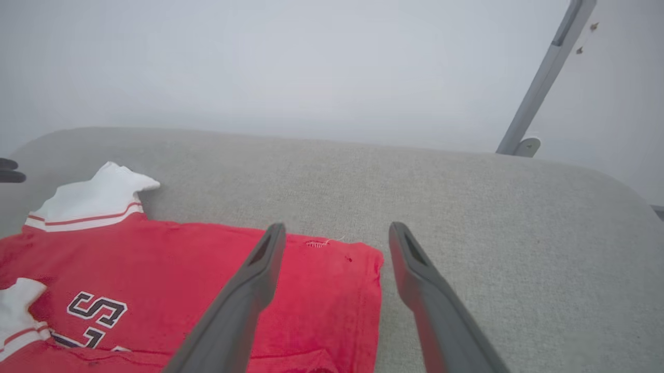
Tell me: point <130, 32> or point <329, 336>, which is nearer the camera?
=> Point <329, 336>
